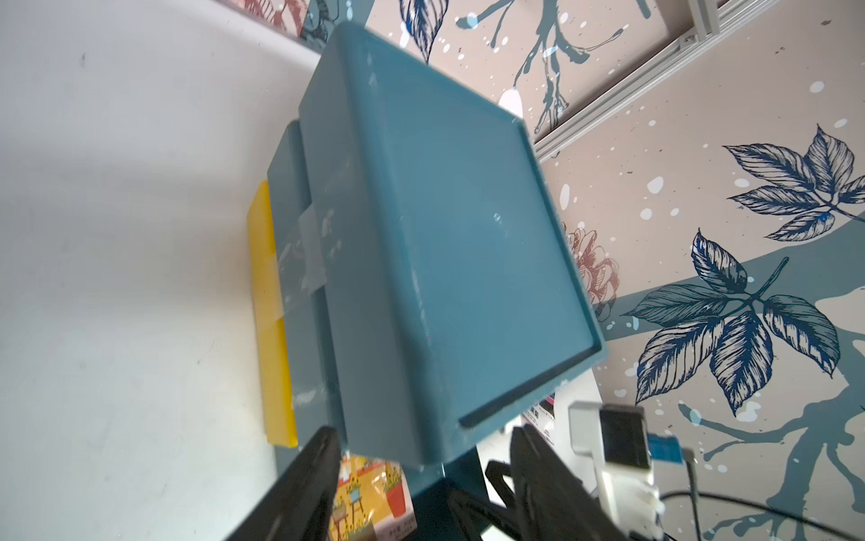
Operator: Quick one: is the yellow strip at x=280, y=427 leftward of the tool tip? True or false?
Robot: true
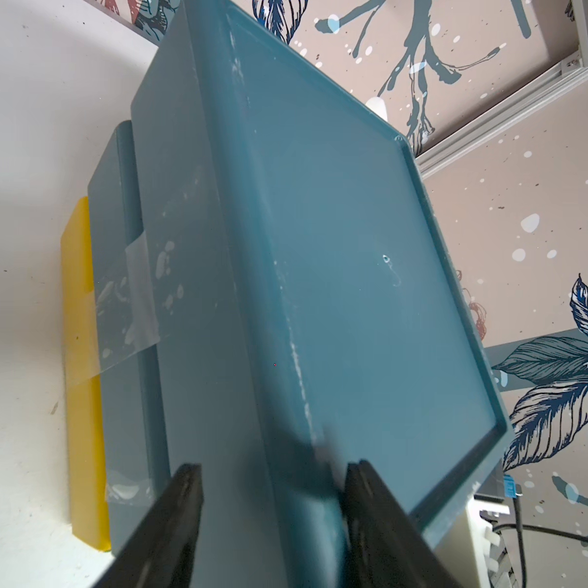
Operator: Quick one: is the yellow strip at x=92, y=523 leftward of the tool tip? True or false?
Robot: true
